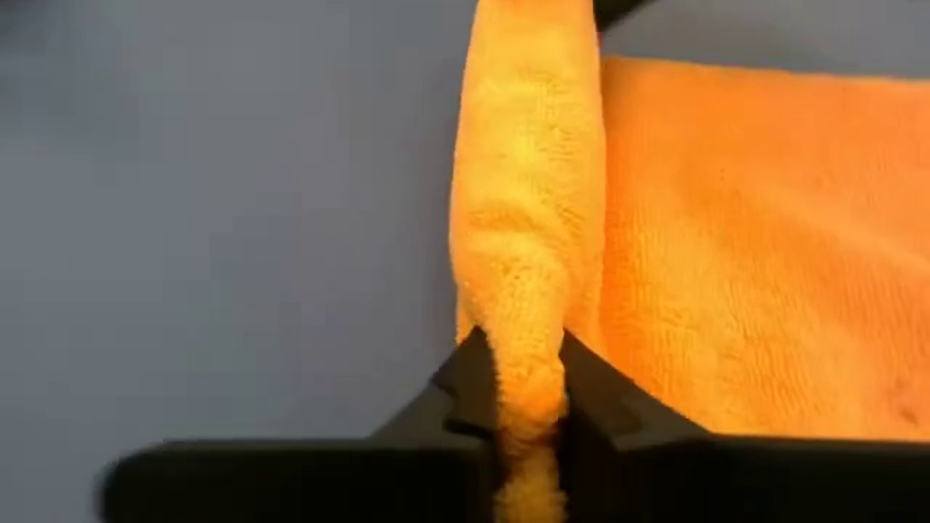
[request] need to line up on the towel at (689, 215), how much each way
[reply] 5.7cm right; 1.9cm up
[request] Ignoring left-right and up-down, how far ahead of the fingers along the tool axis is the towel at (689, 215)?
[reply] 4.5cm
